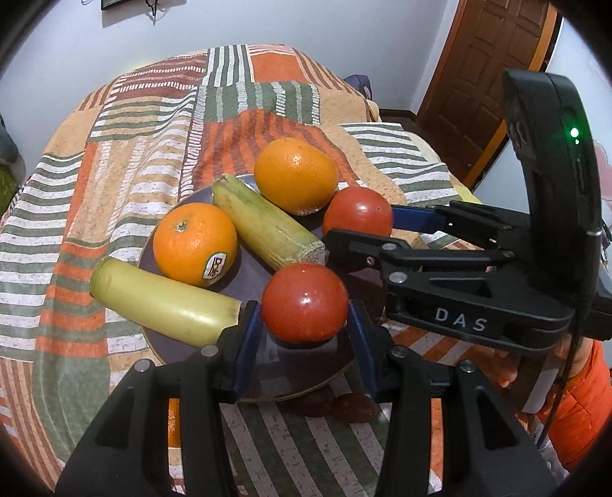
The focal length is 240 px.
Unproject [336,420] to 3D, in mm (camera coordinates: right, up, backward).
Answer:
(19, -110, -118)

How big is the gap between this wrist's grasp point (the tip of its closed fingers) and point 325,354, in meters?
0.034

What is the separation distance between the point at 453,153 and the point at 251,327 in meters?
2.107

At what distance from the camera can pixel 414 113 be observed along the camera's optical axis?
5.866 feet

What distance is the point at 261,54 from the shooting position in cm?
42.5

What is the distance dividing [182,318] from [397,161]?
30.3 centimetres

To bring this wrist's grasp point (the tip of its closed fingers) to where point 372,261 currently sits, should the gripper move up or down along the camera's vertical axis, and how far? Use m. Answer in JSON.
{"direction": "up", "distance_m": 0.027}

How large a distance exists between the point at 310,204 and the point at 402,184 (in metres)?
0.132

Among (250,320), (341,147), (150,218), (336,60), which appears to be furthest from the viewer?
(336,60)

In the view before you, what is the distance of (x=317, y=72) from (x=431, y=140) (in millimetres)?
1713

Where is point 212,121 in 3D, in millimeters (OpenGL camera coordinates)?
(-137, 181, -285)

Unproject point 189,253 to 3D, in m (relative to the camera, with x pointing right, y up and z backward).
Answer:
(-0.072, -0.004, -0.133)

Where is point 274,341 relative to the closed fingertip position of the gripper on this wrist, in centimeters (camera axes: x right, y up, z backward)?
(-2.1, -2.7, -1.4)

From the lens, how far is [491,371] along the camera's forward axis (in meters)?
0.140

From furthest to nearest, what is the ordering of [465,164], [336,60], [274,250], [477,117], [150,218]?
1. [465,164]
2. [477,117]
3. [336,60]
4. [150,218]
5. [274,250]

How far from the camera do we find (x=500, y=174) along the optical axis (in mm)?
853

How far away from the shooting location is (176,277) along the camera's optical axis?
0.438ft

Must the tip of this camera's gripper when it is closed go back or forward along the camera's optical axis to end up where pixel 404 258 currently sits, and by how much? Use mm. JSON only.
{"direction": "back", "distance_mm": 32}

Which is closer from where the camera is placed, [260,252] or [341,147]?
[260,252]

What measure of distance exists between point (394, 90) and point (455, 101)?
0.531m

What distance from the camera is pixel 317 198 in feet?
0.551

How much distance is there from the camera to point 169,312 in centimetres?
11.4

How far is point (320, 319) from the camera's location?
103 mm

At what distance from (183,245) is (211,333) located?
5.7 centimetres

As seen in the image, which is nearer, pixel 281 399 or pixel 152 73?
pixel 281 399

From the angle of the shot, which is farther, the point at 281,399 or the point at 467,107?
the point at 467,107

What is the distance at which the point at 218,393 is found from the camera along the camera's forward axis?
2.43 inches
